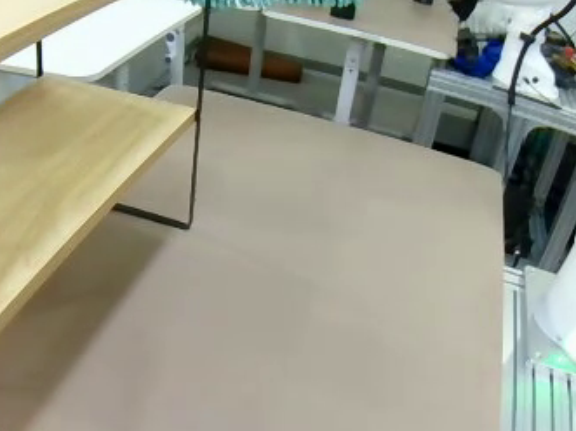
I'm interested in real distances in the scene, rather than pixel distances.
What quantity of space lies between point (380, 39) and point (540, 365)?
4.253 ft

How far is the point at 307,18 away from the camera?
77.33 inches

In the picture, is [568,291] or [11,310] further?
[568,291]

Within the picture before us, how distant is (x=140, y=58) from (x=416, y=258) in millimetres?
1725

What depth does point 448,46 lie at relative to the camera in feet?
6.444

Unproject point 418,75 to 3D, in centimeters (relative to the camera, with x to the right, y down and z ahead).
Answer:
(74.4, -79.4, 347.7)

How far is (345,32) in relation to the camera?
1942mm

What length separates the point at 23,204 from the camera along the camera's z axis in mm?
489

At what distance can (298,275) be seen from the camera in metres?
0.720

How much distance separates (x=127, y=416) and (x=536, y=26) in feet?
5.857

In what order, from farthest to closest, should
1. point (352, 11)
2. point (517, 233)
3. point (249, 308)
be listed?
point (517, 233) > point (352, 11) > point (249, 308)

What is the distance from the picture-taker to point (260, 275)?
709mm

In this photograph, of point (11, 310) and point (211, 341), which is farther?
point (211, 341)

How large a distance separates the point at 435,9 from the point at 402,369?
2048 mm

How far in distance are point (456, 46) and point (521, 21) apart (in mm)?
233

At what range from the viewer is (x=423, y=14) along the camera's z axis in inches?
87.88

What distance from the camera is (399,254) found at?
787 mm

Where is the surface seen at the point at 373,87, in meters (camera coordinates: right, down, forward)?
(0.394, -0.584, 2.836)

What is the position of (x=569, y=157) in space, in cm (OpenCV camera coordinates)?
(112.6, -25.0, 235.3)

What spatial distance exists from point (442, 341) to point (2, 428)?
45.9 cm

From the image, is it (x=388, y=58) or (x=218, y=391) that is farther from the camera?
(x=388, y=58)

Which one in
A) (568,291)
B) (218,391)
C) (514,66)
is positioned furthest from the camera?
(514,66)

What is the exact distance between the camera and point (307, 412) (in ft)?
1.835
